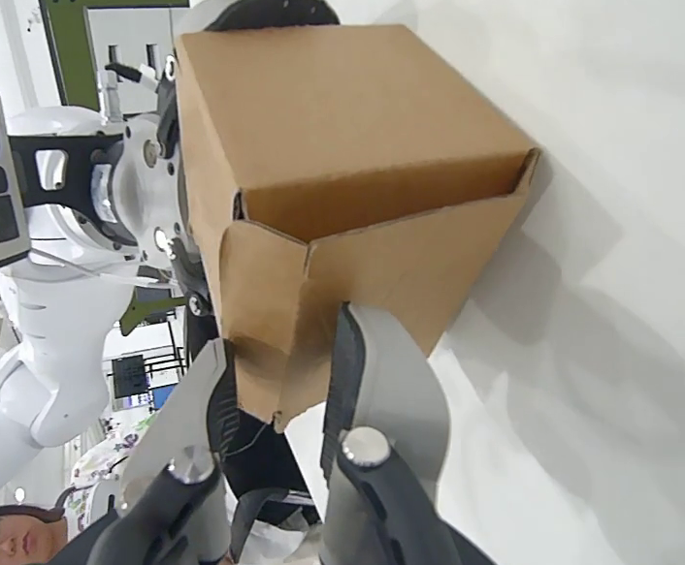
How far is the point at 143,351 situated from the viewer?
556.3 cm

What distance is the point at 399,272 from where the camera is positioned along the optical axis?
5.02 inches

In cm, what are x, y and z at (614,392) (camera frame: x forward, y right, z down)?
(12.0, 6.9, 2.8)

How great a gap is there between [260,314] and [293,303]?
0.041ft

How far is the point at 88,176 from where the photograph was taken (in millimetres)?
240

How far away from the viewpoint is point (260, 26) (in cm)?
16.0

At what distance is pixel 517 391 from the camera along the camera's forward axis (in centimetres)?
15.3

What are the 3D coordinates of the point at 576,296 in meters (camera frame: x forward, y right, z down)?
(0.128, 0.062, 0.003)

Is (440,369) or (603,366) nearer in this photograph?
(603,366)

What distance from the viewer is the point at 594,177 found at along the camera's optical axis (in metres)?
0.118

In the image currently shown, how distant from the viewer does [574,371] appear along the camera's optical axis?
131 millimetres

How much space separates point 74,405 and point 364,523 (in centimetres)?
49.3

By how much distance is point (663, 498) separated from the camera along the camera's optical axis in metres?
0.110

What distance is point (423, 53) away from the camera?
0.161 metres

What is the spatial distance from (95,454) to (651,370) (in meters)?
1.140

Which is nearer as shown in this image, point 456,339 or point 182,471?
point 182,471

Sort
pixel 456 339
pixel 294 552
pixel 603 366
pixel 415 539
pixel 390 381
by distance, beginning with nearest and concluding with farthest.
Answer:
pixel 415 539 → pixel 390 381 → pixel 603 366 → pixel 456 339 → pixel 294 552

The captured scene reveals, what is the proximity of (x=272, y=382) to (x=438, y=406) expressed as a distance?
0.201 feet

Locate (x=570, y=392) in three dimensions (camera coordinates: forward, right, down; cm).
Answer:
(13.3, 6.4, 3.1)

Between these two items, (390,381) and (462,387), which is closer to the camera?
(390,381)

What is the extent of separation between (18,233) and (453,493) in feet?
0.700

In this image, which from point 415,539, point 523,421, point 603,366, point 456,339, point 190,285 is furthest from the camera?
point 190,285
